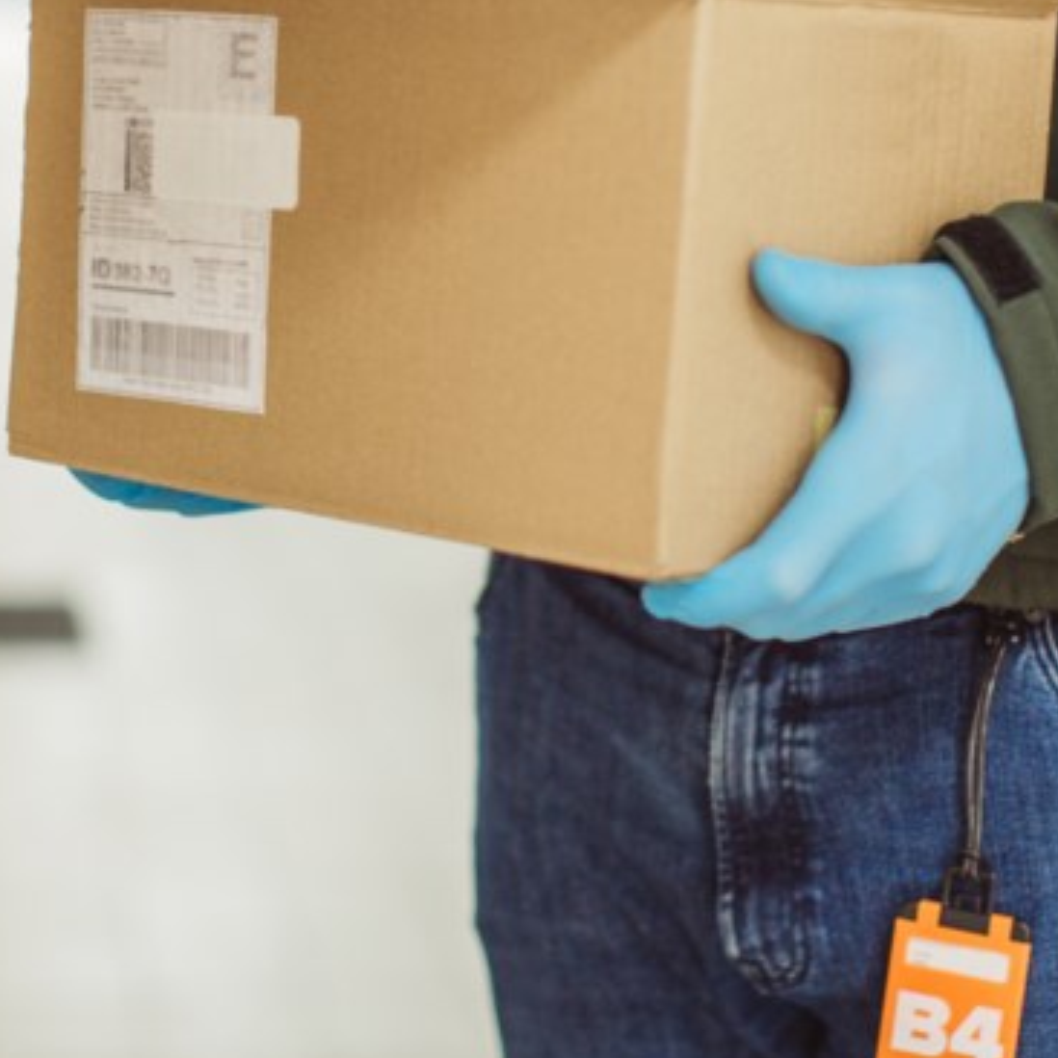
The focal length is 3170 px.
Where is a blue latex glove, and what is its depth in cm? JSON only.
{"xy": [877, 463], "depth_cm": 106.9}
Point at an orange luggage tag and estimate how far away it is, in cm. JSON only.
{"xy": [958, 949], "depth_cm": 120.7}
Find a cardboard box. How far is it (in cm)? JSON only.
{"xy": [518, 119], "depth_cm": 107.7}
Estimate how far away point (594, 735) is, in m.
1.359
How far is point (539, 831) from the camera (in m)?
1.400
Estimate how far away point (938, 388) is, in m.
1.072
